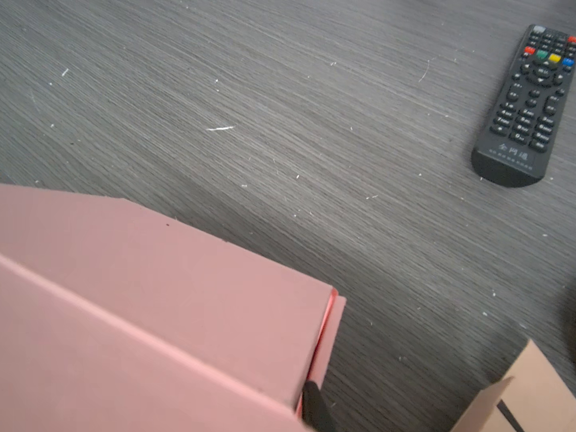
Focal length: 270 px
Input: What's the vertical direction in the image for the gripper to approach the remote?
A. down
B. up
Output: B
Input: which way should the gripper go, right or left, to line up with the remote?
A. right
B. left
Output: A
